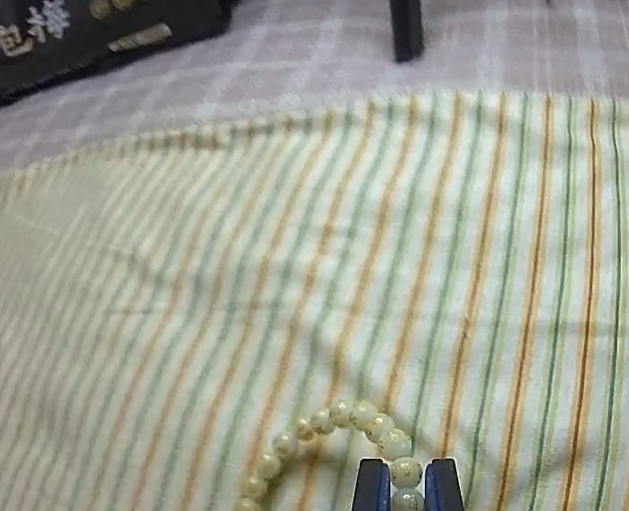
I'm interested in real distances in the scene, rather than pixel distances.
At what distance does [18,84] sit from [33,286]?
0.237 metres

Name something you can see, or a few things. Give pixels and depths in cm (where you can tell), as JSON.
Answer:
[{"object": "pale yellow bead bracelet", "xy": [316, 425]}, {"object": "striped yellow cloth", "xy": [147, 292], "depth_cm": 21.4}]

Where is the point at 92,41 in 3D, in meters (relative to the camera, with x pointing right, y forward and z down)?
(-0.161, 0.354, -0.154)

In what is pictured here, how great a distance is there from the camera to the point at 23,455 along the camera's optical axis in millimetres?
188

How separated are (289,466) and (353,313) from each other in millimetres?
53

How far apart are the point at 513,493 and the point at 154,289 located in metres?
0.152

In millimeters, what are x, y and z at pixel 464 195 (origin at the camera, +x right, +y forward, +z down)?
(53, 195, -22)

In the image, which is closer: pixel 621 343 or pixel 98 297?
pixel 621 343

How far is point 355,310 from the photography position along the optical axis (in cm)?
18.0

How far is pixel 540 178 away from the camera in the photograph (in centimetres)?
19.0

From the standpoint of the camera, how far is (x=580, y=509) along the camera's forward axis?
12.0 cm

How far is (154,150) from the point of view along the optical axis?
27.5 cm

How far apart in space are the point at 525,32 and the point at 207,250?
7.40 inches

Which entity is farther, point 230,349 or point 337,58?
point 337,58

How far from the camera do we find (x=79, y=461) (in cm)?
17.8

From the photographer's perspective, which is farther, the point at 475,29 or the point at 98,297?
the point at 475,29

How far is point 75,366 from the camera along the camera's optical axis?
20.5cm

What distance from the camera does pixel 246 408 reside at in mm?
170
